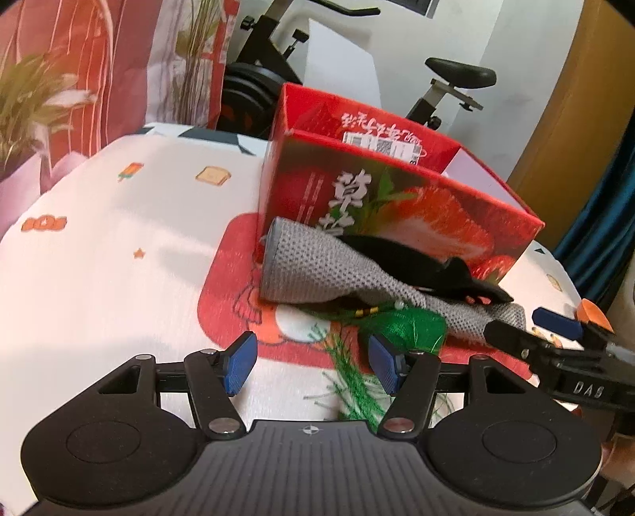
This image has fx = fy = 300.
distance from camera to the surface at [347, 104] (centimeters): 37.3
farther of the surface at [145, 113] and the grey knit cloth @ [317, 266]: surface at [145, 113]
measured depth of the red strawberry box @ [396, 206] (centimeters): 23.9
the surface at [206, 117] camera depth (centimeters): 68.3
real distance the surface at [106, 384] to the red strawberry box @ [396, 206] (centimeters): 23.3
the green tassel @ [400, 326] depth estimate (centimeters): 20.0
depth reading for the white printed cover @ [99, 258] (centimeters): 21.8
